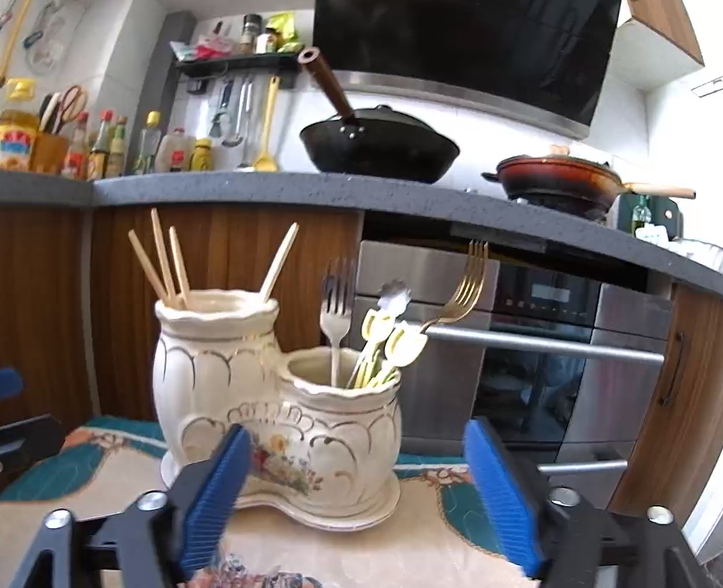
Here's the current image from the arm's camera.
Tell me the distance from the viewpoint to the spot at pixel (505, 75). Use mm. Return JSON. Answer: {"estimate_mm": 880}
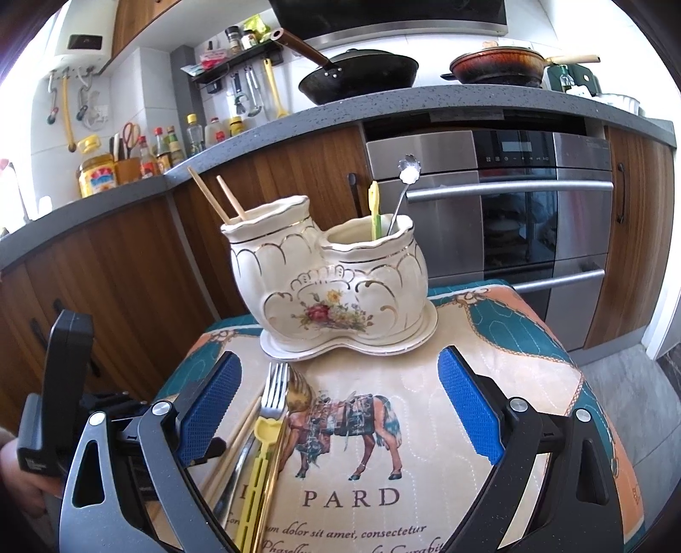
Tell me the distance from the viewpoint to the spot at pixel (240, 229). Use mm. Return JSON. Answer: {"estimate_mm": 191}
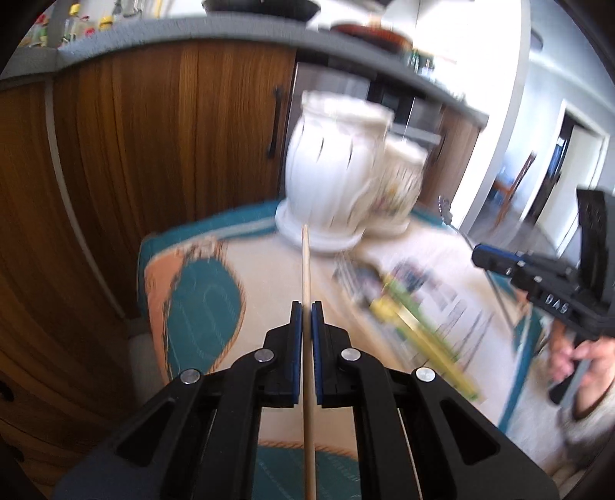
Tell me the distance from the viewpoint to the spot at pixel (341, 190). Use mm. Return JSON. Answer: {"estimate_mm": 192}
